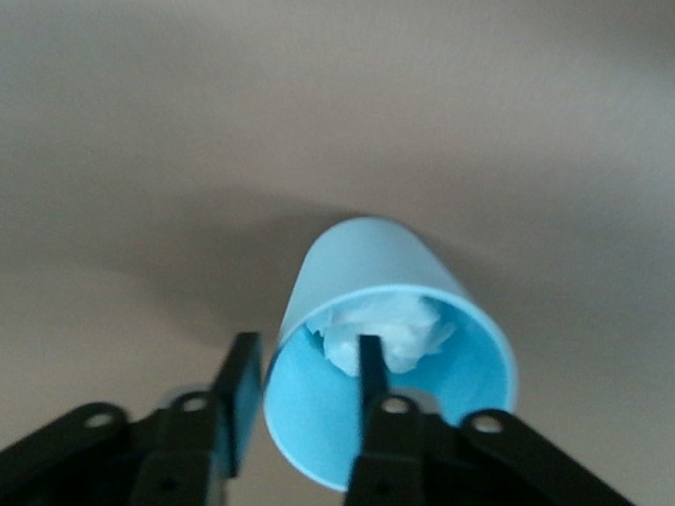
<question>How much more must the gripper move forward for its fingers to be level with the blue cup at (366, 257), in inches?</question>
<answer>0.7 in</answer>
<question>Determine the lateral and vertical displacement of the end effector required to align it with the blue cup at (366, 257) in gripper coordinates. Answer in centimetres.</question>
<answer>right 1.9 cm, up 3.6 cm</answer>
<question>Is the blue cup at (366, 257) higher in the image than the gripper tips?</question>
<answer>yes</answer>
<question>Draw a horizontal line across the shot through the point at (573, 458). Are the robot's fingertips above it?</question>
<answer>yes</answer>
